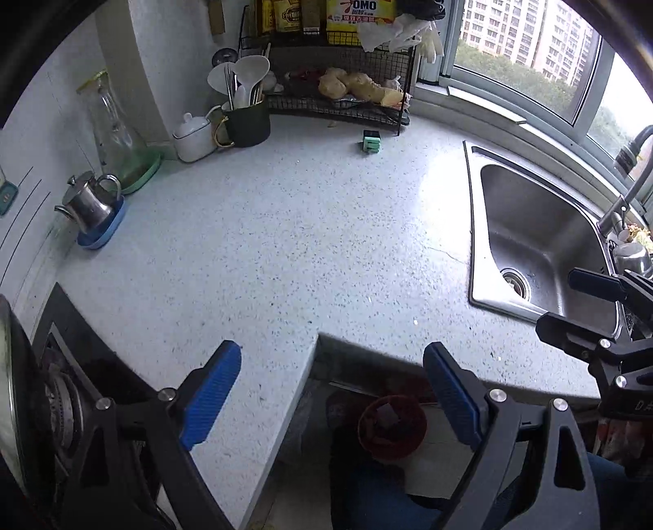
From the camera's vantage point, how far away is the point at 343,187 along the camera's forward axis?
0.348 m

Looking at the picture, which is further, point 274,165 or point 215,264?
point 274,165

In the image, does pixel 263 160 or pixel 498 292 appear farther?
pixel 263 160

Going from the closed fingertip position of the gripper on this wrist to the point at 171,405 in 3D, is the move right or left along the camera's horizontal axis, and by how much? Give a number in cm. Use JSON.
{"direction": "left", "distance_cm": 5.3}

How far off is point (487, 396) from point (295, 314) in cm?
20.6

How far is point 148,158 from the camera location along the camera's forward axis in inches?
15.13

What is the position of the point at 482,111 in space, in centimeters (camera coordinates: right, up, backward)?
(37.2, 39.5, -42.8)

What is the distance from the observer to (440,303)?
0.252m

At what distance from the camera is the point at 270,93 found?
45.4cm

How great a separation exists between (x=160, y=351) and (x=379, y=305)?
253 millimetres

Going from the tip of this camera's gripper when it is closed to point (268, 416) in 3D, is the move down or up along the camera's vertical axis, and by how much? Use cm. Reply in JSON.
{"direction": "down", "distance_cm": 10.2}

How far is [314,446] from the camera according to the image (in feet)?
2.625

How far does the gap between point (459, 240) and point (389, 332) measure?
16.1 cm

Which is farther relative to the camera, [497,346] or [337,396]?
[337,396]

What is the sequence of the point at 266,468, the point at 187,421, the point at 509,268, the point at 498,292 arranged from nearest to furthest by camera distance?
the point at 187,421, the point at 266,468, the point at 498,292, the point at 509,268

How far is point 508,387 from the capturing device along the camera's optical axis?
0.199 m

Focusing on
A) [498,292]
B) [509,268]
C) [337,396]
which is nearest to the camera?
[498,292]

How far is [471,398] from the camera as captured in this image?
68 mm

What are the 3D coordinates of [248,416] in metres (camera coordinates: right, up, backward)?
(-0.079, -0.139, -0.208)

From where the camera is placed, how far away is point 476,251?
0.284m

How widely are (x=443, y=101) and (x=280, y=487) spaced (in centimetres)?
136.0

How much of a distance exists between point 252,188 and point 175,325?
0.226m

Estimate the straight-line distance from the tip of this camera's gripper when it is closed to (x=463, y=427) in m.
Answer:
0.082

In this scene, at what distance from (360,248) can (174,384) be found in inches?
10.33

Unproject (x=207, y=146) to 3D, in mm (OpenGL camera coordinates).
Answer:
(-235, 248, -398)

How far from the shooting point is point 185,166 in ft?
1.322

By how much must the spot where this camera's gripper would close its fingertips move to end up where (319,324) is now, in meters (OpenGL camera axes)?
(-0.010, -0.015, -0.116)
